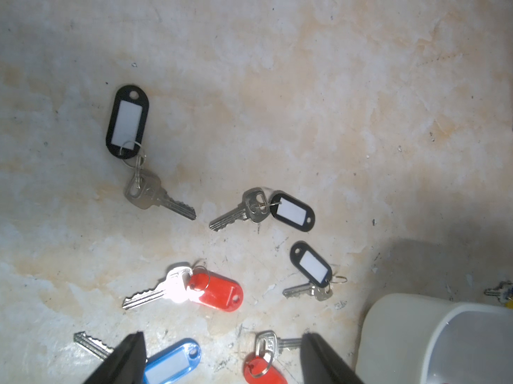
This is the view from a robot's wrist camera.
Operator: If a pan meant to centre the small silver metal key at (148, 195) went the wrong way, which edge of the view would the small silver metal key at (148, 195) drift toward, right or left? Return JSON.
Robot: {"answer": "left"}
Operator: After turning the printed photo 360 degrees, which side of the small silver metal key at (148, 195) is the black-tagged key at (307, 260) on, right or left? Return JSON.
Robot: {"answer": "right"}
Operator: If this photo were flipped upside down, would the small silver metal key at (148, 195) appear below the blue tag at (166, 367)? Return JSON.
Robot: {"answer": "yes"}
Operator: The blue tag at (166, 367) lands on which side, right or left, if the image is flipped side-to-side? Return JSON.
Robot: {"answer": "right"}
